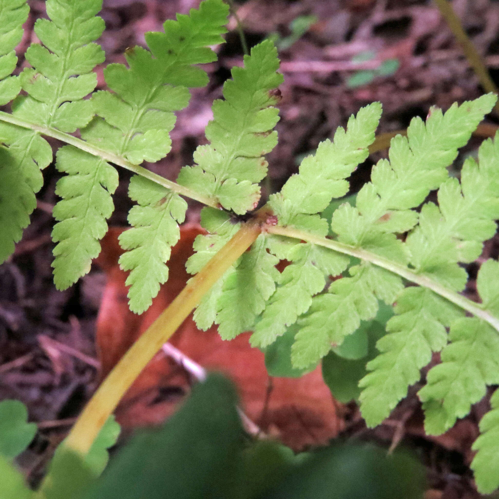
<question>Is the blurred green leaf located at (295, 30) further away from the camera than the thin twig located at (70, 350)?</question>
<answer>yep</answer>
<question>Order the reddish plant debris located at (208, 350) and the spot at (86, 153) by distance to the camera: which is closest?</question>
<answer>the spot at (86, 153)</answer>
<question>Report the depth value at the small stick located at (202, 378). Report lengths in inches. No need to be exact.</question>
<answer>around 8 in</answer>
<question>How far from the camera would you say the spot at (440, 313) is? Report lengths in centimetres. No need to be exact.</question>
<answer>around 15 cm</answer>
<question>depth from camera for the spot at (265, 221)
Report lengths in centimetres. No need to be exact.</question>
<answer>around 16 cm</answer>
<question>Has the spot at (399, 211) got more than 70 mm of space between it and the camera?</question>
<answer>yep</answer>
